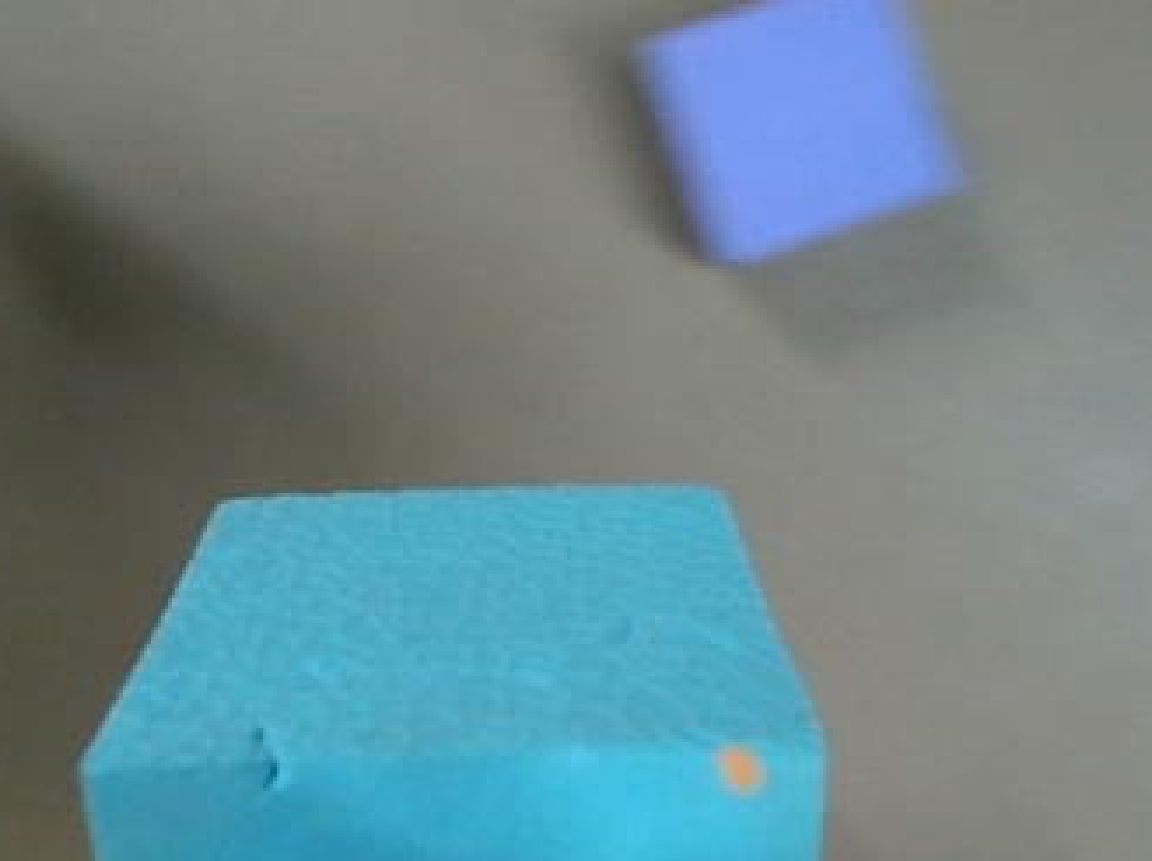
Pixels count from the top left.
Which side of the cube at (800, 113), left or right, should a spoon go if it must sit between the cube at (800, 113) and the cyan block at (456, 768) in the picture? Return JSON.
Answer:
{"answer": "left"}
Suppose a tracker confused the two and placed the cyan block at (456, 768) at the cube at (800, 113)'s location. In the image, is its error toward the left or right? Return JSON.
Answer:
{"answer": "right"}
